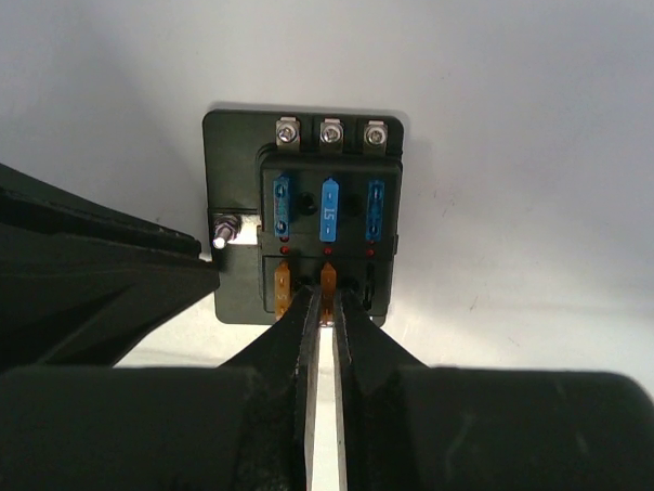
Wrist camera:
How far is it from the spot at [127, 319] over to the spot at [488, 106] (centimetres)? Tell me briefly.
Roughly 14.0 centimetres.
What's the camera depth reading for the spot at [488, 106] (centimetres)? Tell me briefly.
About 14.6 centimetres from the camera.
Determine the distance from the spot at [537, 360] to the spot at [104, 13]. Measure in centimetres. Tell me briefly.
About 21.5 centimetres.
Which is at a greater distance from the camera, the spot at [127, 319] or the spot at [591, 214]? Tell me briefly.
The spot at [591, 214], by depth.
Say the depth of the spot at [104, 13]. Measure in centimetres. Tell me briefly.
Around 13.9 centimetres.
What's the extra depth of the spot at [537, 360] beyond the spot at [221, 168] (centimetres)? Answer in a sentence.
My estimate is 3.3 centimetres.
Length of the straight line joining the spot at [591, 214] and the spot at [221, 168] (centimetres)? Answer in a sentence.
I get 14.0 centimetres.
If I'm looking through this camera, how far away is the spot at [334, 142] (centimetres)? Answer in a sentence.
It's about 14.3 centimetres away.
